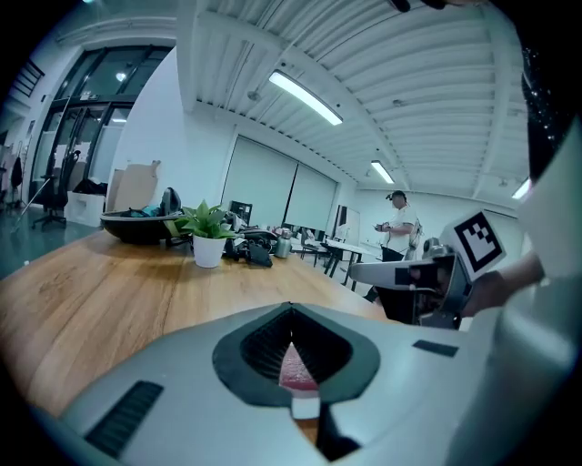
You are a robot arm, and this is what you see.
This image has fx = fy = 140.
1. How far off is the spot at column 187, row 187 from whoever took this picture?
Maybe 2.26 metres.
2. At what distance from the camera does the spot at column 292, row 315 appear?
About 0.10 metres from the camera.
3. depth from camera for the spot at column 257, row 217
It's 3.39 metres away.
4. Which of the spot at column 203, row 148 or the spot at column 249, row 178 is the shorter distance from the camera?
the spot at column 203, row 148
